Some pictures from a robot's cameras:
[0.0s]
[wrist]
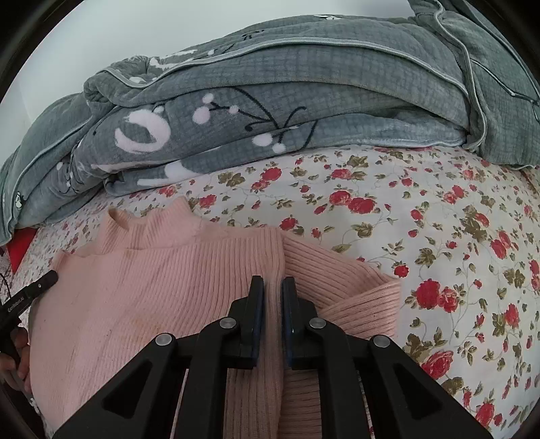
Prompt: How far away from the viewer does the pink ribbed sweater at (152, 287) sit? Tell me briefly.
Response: Close to 5.3 inches.

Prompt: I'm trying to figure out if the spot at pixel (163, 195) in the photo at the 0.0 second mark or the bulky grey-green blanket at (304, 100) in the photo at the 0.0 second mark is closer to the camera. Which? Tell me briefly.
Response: The bulky grey-green blanket at (304, 100) in the photo at the 0.0 second mark, I think.

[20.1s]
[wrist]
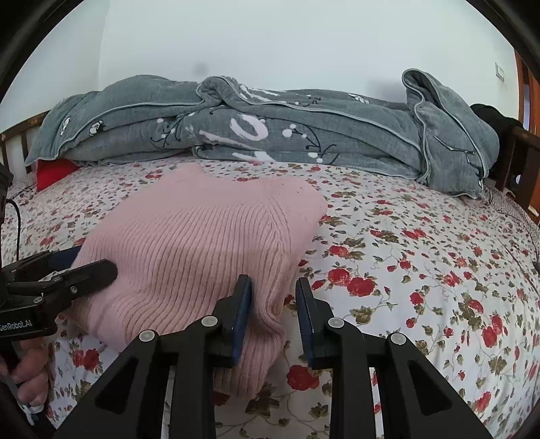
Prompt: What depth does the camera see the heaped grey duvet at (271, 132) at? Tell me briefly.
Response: Roughly 17.8 inches from the viewpoint.

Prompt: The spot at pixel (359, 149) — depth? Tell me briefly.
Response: Looks like 17.8 inches.

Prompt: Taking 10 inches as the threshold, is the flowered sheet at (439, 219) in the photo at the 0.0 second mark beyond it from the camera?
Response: no

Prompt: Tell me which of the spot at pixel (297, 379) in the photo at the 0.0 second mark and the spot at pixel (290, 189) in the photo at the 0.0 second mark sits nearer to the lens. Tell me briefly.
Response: The spot at pixel (297, 379) in the photo at the 0.0 second mark is closest.

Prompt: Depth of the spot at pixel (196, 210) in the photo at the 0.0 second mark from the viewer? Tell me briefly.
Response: It's roughly 8.2 inches from the lens.

